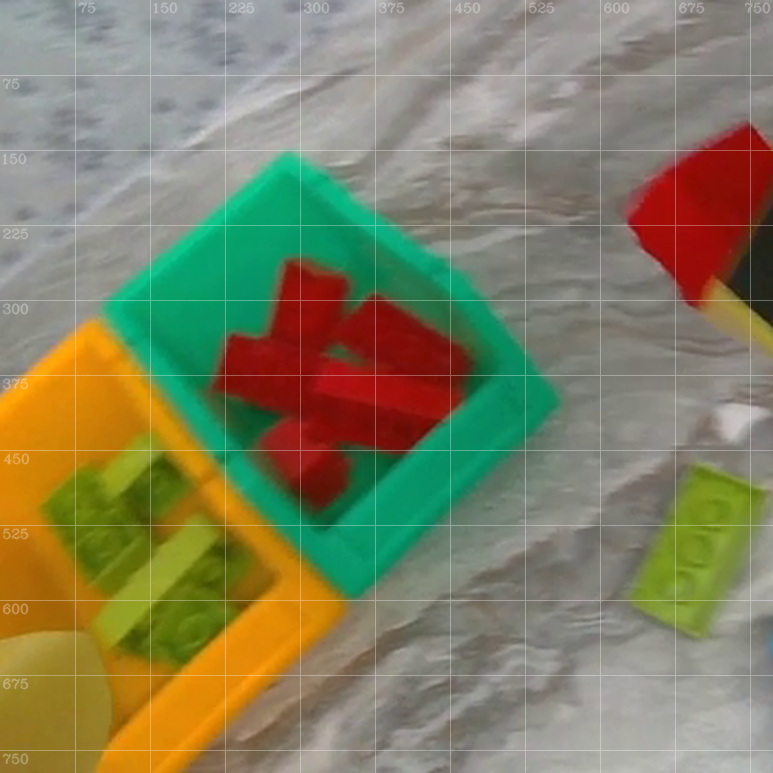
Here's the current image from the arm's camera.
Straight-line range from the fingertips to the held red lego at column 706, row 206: twelve centimetres.
